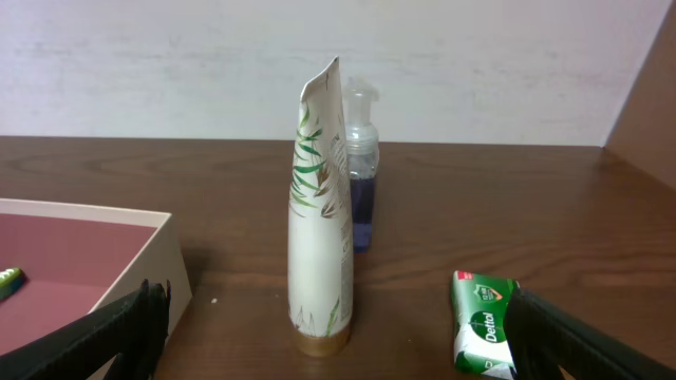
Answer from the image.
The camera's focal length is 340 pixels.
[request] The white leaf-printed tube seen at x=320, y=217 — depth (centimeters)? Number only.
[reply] 20.1
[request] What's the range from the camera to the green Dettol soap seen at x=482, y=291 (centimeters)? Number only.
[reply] 29.0
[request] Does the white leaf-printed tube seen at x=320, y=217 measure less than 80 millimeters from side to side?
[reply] Yep.
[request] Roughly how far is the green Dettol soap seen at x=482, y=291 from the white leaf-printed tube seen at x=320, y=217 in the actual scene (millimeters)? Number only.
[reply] 176
